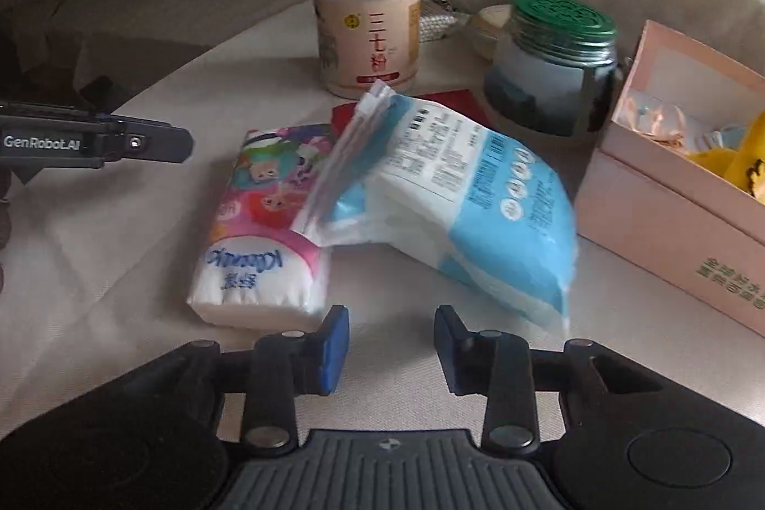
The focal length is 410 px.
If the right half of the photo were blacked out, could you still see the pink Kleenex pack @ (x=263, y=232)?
Yes.
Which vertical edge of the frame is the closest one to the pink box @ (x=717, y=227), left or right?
Right.
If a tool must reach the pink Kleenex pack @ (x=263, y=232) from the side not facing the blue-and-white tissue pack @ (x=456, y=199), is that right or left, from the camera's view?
Left.
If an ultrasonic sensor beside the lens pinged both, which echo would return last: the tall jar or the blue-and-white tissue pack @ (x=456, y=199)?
The tall jar.
